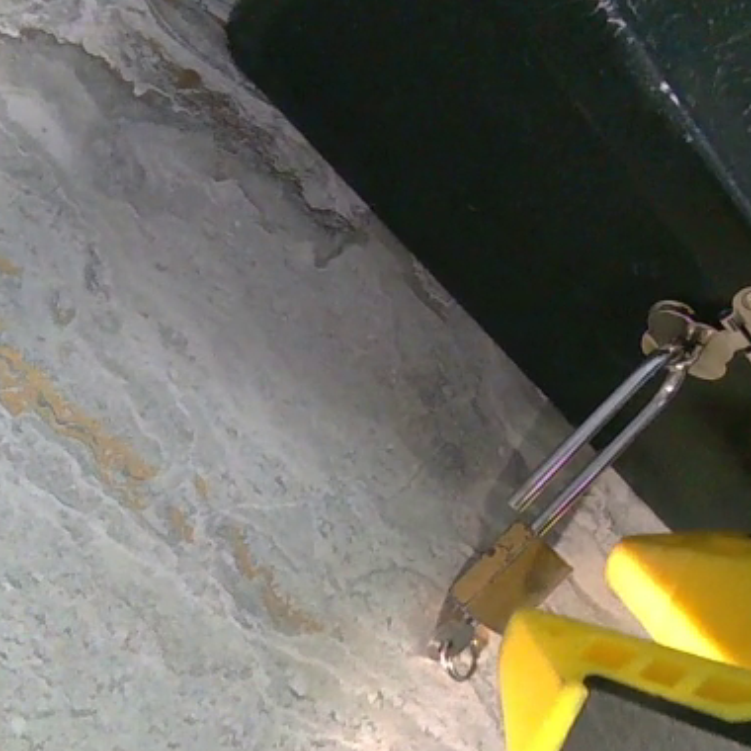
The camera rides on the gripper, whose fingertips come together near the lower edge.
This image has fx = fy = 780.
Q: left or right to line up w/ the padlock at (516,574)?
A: right
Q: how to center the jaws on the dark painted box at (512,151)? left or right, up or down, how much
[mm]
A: right: 28 millimetres, up: 59 millimetres
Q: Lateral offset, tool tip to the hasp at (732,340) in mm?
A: right: 75 millimetres
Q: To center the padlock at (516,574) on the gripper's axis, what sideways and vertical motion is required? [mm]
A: right: 39 millimetres, down: 51 millimetres
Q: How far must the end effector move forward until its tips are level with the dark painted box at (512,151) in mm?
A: around 98 millimetres
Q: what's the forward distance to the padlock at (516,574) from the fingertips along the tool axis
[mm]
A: around 109 millimetres
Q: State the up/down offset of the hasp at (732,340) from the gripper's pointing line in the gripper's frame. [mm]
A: up: 22 millimetres
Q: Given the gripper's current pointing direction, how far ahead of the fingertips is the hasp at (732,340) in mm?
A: around 88 millimetres
